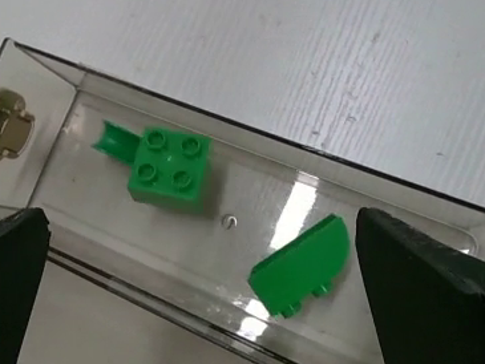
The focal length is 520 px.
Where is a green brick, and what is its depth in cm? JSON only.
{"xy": [168, 178], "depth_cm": 23.3}
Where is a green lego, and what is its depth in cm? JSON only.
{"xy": [303, 267], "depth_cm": 21.5}
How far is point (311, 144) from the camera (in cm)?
25.8
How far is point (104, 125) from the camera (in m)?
0.284
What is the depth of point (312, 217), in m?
0.251
